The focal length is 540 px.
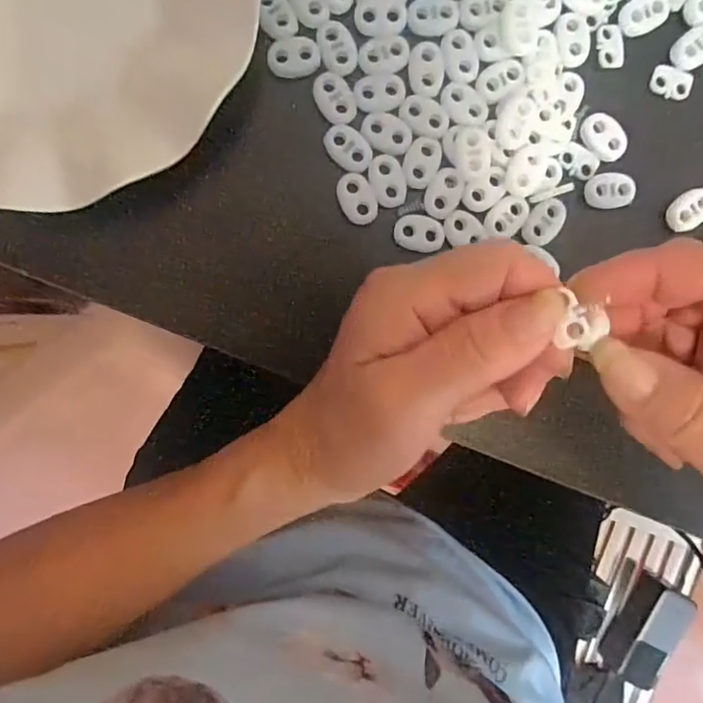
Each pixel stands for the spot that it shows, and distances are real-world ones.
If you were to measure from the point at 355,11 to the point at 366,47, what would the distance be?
0.015 meters

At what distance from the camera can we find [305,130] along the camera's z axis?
23.3 centimetres

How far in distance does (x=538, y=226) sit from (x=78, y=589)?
0.247m

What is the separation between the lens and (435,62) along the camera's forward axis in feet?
0.770

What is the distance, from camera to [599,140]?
24.2cm

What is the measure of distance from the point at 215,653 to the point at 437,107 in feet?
0.796

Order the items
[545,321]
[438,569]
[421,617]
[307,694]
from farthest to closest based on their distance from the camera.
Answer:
[438,569] → [421,617] → [307,694] → [545,321]

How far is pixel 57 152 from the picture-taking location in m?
0.213

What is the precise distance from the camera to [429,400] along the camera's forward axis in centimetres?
16.1

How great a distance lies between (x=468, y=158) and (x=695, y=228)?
11.2 centimetres

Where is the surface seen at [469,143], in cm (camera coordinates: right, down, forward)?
(5.0, -8.8, 22.9)

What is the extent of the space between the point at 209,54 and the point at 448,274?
147mm

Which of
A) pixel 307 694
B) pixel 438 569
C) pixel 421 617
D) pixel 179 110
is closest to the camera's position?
pixel 307 694

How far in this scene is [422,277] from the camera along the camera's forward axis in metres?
0.170

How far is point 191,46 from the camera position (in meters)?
0.227

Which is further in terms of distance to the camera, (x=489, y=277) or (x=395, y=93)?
(x=395, y=93)

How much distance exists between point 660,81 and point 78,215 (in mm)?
261

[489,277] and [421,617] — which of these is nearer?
[489,277]

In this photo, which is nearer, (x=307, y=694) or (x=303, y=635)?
(x=307, y=694)

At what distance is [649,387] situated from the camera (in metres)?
0.167

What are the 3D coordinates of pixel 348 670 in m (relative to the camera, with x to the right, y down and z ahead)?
(-0.001, 0.134, 0.226)

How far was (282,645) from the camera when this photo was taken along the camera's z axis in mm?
224

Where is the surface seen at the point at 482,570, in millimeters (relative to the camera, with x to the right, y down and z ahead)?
(94, 156, 384)
